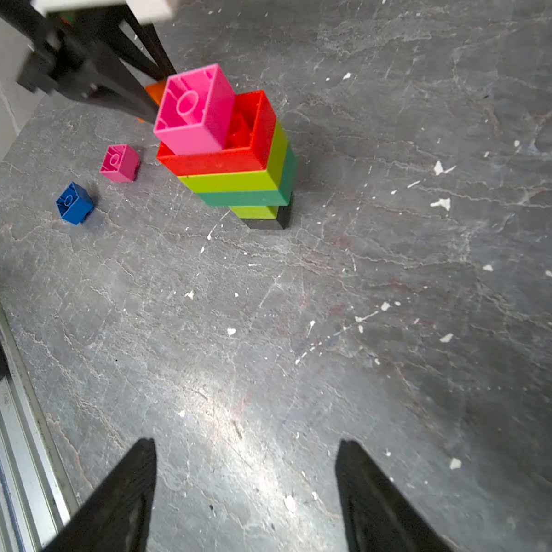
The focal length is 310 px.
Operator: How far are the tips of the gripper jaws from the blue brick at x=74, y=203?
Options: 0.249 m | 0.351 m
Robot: 0.351 m
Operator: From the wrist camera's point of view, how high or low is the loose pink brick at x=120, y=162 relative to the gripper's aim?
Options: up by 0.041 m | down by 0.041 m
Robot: up by 0.041 m
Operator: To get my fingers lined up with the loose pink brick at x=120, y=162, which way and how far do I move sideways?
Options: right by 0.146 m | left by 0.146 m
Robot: left by 0.146 m
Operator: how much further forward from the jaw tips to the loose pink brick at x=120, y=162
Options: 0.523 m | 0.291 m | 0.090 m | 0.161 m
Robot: 0.291 m
